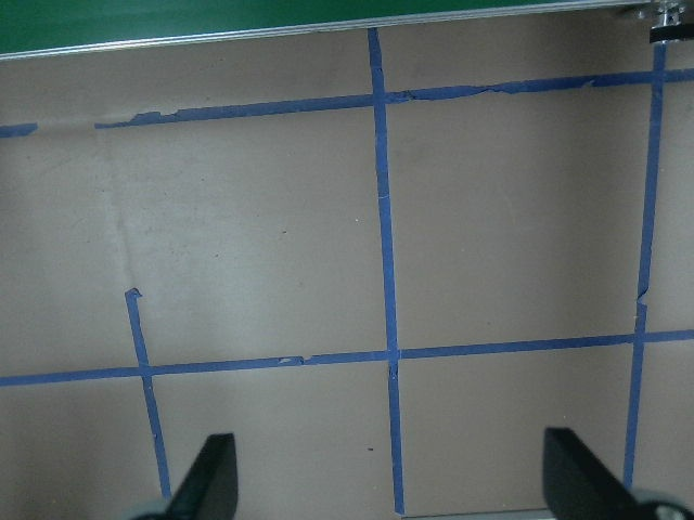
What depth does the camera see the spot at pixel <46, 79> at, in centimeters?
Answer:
43.1
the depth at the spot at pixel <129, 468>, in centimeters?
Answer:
53.3
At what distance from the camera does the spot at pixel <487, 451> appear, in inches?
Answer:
20.6
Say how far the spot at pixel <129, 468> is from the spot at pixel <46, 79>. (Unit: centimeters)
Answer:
39.3
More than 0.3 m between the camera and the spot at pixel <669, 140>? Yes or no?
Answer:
yes
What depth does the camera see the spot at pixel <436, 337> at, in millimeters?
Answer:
491
